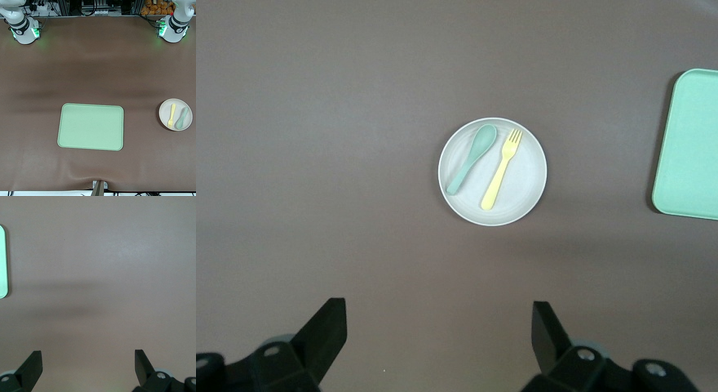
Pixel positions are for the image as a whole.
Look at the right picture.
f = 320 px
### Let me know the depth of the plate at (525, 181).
592 millimetres.

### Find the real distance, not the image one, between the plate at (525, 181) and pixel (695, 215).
330 millimetres.

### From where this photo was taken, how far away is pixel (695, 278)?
608 millimetres.

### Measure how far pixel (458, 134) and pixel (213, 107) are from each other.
460 millimetres.

